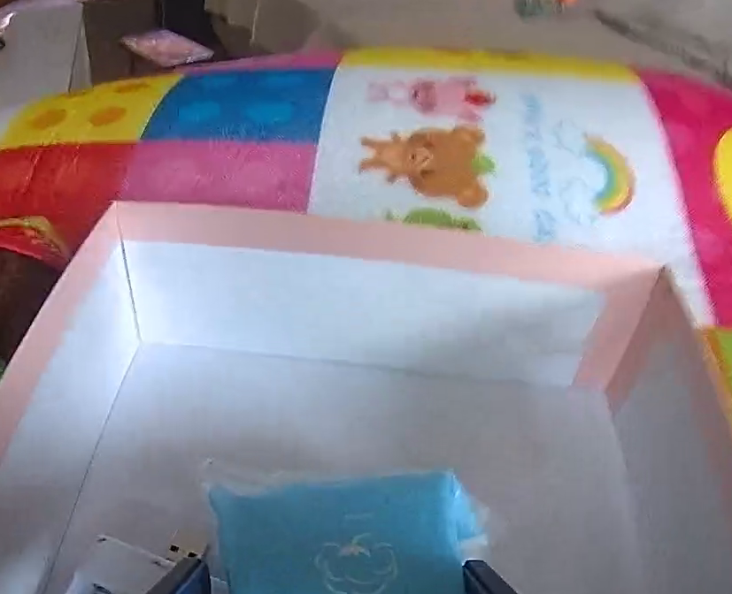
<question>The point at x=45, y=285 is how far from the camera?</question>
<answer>7.8in</answer>
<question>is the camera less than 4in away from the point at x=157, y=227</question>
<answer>no</answer>
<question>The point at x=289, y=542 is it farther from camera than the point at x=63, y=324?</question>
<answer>no</answer>
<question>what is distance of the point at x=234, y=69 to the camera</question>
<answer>16.2in</answer>
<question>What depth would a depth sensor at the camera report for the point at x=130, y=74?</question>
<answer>56.5in</answer>
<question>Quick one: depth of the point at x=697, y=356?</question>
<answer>7.3in</answer>
